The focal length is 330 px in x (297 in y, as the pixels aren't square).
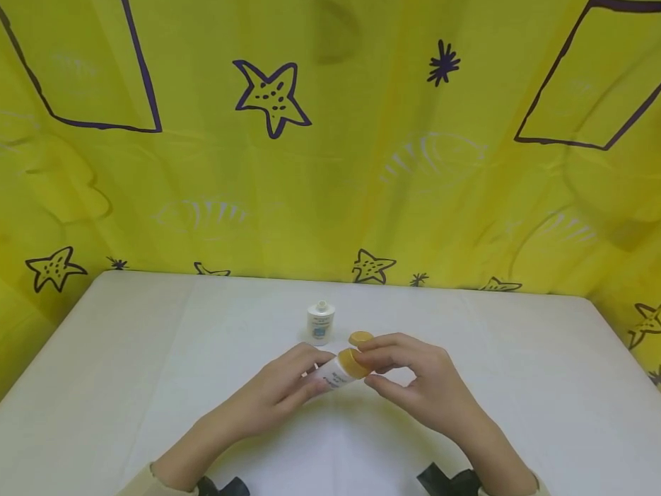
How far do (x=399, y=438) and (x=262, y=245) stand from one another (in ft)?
1.321

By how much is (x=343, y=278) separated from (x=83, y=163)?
47.8 cm

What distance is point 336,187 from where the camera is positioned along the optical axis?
51.4cm

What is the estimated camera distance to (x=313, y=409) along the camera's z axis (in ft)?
1.573

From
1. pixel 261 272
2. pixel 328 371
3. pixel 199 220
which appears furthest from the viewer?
pixel 261 272

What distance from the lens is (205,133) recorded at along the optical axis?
0.444 meters

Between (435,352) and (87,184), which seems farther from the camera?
(87,184)

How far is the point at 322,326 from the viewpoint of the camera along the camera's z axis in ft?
1.719

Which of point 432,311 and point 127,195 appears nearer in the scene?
point 127,195

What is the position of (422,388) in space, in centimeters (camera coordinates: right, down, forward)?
(9.6, 16.3, 35.1)

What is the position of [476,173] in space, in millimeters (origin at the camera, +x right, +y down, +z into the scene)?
(214, -121, 495)

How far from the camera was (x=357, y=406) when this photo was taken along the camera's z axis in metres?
0.492

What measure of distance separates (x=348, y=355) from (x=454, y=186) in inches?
12.63

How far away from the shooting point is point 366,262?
65.2 centimetres

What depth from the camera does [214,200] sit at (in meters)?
0.533

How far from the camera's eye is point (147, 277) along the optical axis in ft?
2.081

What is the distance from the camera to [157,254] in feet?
2.069

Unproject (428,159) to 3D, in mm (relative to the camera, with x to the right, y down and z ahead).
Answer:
(140, -141, 480)

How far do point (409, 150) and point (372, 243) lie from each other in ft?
0.675

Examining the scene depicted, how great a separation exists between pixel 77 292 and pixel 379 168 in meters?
0.630

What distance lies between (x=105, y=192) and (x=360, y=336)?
1.587 feet

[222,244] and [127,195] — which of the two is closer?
[127,195]

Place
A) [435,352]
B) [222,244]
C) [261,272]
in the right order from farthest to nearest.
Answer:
[261,272], [222,244], [435,352]
